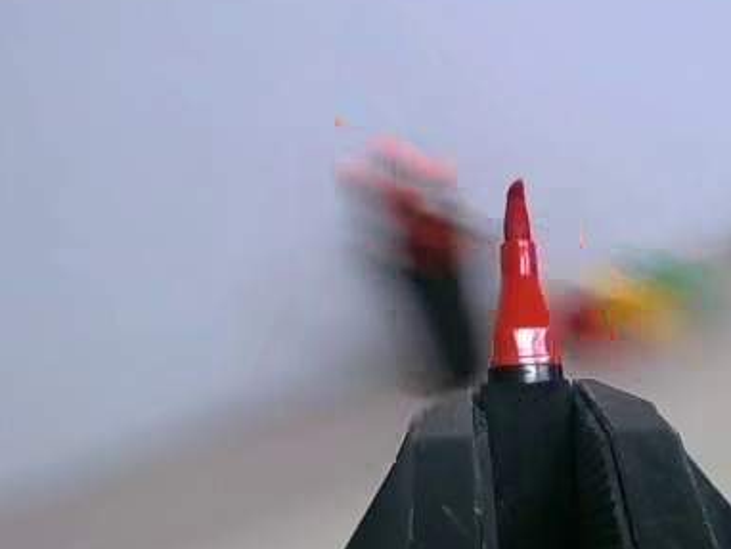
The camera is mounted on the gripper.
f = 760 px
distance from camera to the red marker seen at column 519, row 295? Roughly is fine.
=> 10 cm
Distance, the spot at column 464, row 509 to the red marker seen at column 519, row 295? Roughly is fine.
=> 4 cm
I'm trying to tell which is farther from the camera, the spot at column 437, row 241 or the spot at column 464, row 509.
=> the spot at column 437, row 241
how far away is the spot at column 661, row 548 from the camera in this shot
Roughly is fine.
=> 6 cm
